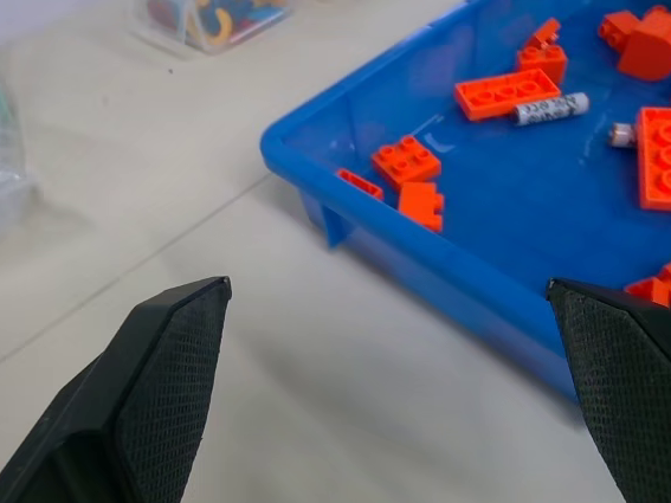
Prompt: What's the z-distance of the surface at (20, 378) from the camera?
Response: 8.9 in.

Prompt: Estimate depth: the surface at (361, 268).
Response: 9.5 in.

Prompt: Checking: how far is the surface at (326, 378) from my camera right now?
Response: 8.1 in.

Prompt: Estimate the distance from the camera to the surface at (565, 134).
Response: 11.3 in.

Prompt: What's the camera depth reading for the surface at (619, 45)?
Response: 12.7 in.

